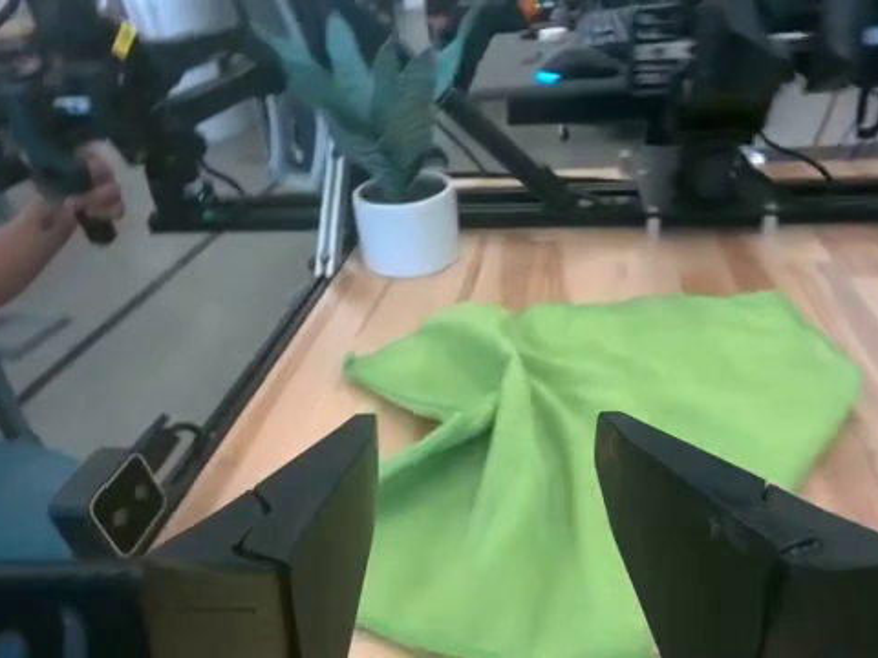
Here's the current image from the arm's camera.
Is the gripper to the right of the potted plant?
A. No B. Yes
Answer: B. Yes
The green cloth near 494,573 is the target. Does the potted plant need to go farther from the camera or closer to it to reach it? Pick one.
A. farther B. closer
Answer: B. closer
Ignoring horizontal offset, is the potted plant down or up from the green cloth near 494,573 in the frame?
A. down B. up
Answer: B. up
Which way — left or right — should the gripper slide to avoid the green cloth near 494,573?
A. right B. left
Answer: B. left
